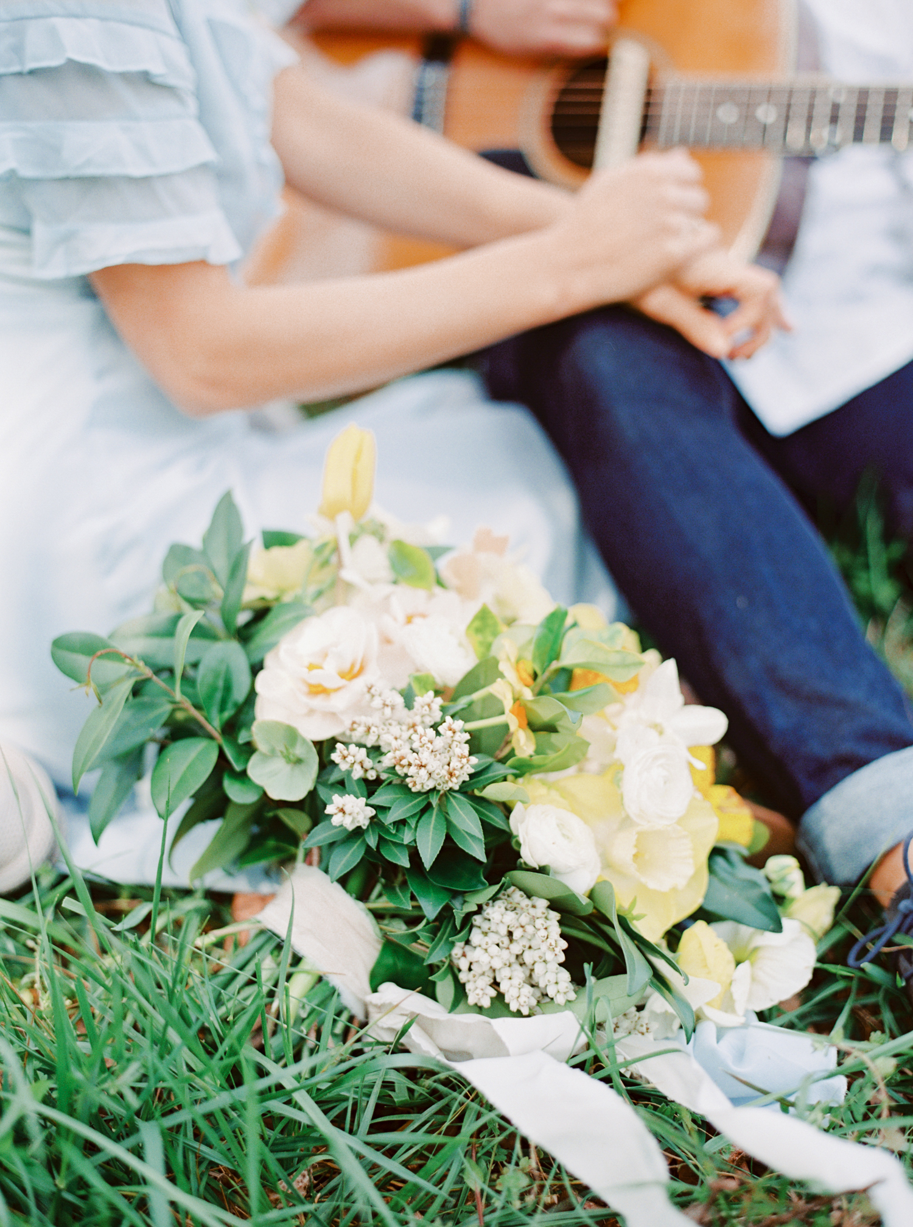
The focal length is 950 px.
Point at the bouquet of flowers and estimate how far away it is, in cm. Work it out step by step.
Position in the image: (445, 769)
Opposite edges: (157, 604), (808, 966)
Size in the image = √((808 - 157)² + (966 - 604)²) = 745 px
Actual size ≈ 39.0 cm
Distance from the camera = focal length × actual size / size in the image = 950 × 39.0 / 745 = 49.7 cm
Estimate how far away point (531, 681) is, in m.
0.508
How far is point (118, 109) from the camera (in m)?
0.525
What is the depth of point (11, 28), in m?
0.496
